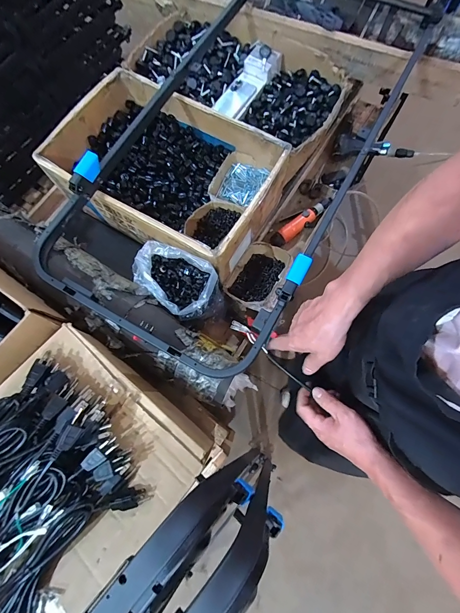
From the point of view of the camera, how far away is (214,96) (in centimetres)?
93.7

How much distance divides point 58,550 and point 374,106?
140.3 centimetres

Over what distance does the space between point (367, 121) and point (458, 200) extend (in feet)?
2.825

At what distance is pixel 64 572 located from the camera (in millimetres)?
454

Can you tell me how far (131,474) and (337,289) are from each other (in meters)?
0.423

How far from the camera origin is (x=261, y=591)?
1260 millimetres

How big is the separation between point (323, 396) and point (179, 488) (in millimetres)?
276

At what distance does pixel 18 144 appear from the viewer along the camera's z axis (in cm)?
171.1

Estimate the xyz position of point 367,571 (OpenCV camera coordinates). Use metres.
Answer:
(0.583, 1.126, 1.328)

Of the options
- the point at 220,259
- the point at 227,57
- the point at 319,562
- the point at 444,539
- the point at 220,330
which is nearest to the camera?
the point at 444,539

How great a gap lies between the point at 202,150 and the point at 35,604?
97.5cm

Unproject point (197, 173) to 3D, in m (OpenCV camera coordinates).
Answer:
(-0.091, -0.367, 0.865)

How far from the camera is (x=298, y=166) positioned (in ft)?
2.925

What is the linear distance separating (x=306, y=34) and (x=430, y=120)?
0.465 metres

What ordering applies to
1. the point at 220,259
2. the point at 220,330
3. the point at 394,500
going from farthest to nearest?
the point at 220,330
the point at 220,259
the point at 394,500

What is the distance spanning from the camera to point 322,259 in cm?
160.2

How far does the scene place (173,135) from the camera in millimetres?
868

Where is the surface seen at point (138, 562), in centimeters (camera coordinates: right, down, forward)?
(-9.7, 27.3, 33.3)

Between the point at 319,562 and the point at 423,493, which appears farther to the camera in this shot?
the point at 319,562

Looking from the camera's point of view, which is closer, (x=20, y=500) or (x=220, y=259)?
(x=20, y=500)

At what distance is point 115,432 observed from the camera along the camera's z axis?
1.681ft

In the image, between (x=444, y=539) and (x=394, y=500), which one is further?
(x=394, y=500)

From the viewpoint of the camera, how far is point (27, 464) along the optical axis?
0.443 m
